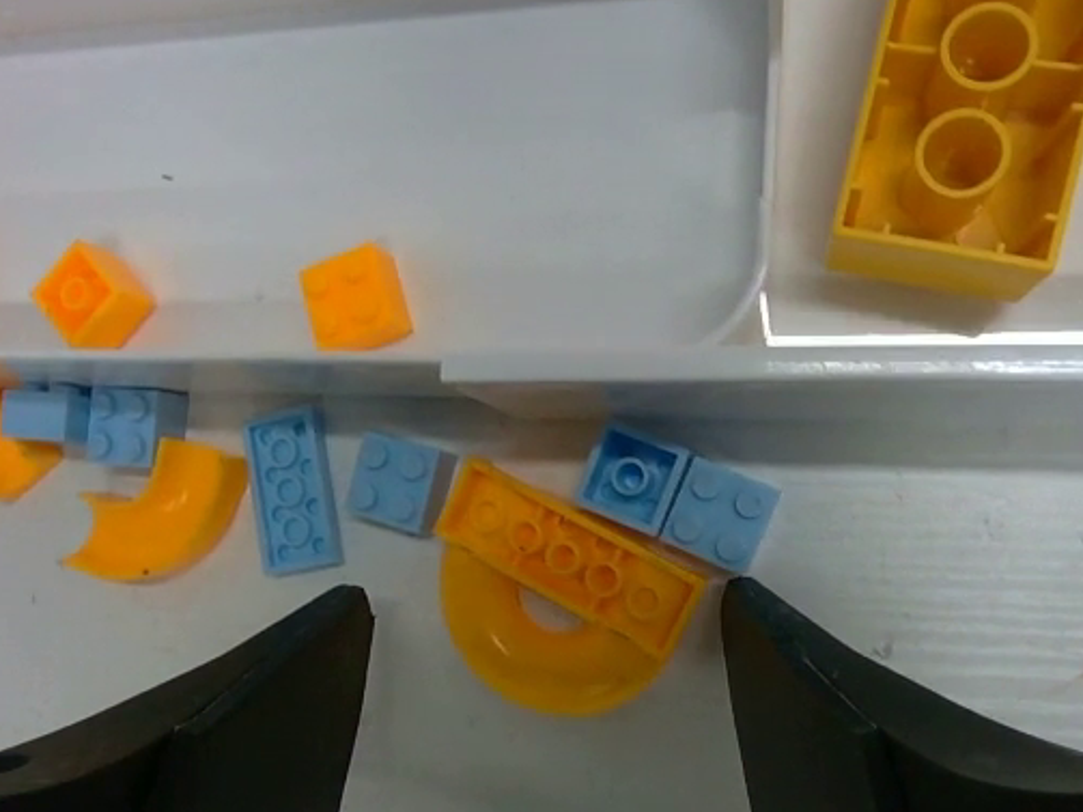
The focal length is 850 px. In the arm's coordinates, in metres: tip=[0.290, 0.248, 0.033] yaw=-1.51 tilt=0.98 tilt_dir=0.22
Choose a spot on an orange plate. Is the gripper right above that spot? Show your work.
Orange plate: pixel (571, 582)
Where the gripper would land: (549, 600)
Offset right in the picture ≈ 0.004 m
Offset up in the picture ≈ 0.003 m
Picture right, in the arm's axes = (cos(yaw), sin(yaw)) = (cos(-1.51), sin(-1.51)) = (0.061, -0.998)
Picture up, in the arm's axes = (-sin(yaw), cos(yaw)) = (0.998, 0.061)
Move = offset right × picture right + offset up × picture up = 0.004 × (0.061, -0.998) + 0.003 × (0.998, 0.061) = (0.003, -0.004) m
Goal = tip + move = (0.290, 0.248) + (0.003, -0.004) = (0.293, 0.244) m
Length of the move = √(0.003² + (-0.004)²) = 0.005 m
Lined up (within 0.02 m)? 0.005 < 0.02, so yes
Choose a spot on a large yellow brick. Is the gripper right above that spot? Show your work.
Large yellow brick: pixel (980, 117)
Where the gripper would land: (549, 600)
Offset right in the picture ≈ 0.071 m
Offset up in the picture ≈ 0.070 m
Picture right, in the arm's axes = (cos(yaw), sin(yaw)) = (cos(-1.51), sin(-1.51)) = (0.061, -0.998)
Picture up, in the arm's axes = (-sin(yaw), cos(yaw)) = (0.998, 0.061)
Move = offset right × picture right + offset up × picture up = 0.071 × (0.061, -0.998) + 0.070 × (0.998, 0.061) = (0.074, -0.067) m
Goal = tip + move = (0.290, 0.248) + (0.074, -0.067) = (0.364, 0.181) m
Length of the move = √(0.074² + (-0.067)²) = 0.100 m
Lined up (within 0.02 m)? 0.100 ≥ 0.02, so no
